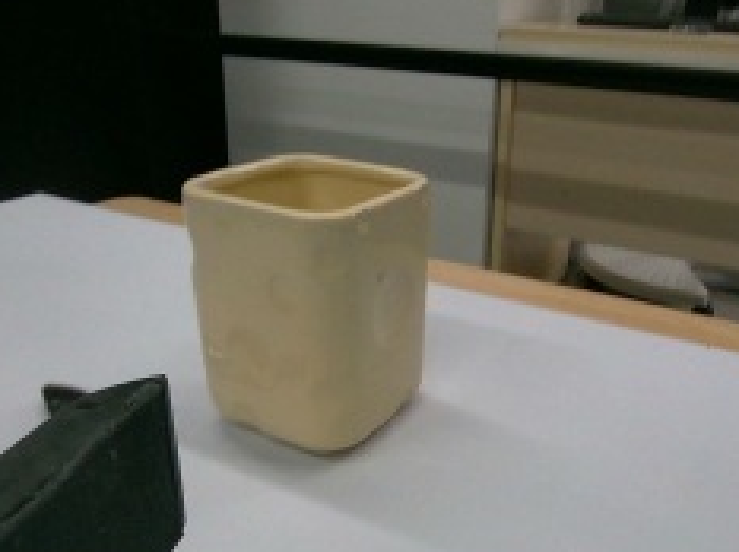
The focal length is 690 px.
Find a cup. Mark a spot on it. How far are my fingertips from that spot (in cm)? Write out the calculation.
Where the fingertips would meet: pixel (491, 398), depth ≈ 11.2 cm
Cup: pixel (306, 223), depth ≈ 24.3 cm
Forward = object depth − fingertip depth = 24.3 − 11.2 = 13.1 cm
Right of the fingertips ≈ -5.5 cm
Down from the fingertips ≈ -5.4 cm
Straight-line distance = √(forward² + right² + down²) = √(13.1² + (-5.5)² + (-5.4)²) = 15.2 cm
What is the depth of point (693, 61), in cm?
116.7
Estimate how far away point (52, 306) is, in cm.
42.8
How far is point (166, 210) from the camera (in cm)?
67.9
